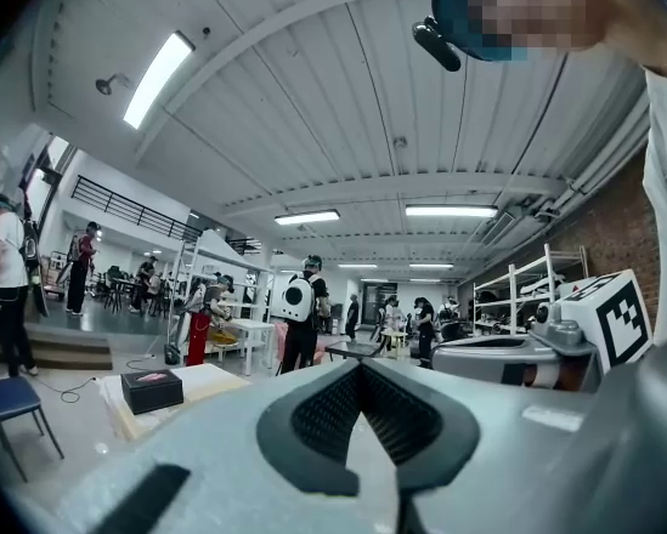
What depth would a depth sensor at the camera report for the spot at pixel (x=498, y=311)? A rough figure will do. It's about 3.5 m away.
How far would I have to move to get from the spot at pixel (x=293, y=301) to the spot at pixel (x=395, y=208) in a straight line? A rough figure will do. Just about 2.3 m.
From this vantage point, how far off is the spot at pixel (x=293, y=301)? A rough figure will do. 1.8 m or so.
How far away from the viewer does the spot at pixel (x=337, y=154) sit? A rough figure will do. It's about 2.0 m away.
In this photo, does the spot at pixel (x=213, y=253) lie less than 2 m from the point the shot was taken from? No.
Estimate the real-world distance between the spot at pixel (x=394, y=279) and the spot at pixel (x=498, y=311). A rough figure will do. That's roughly 3.0 m.
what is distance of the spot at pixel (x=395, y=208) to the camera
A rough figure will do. Roughly 2.9 m from the viewpoint.
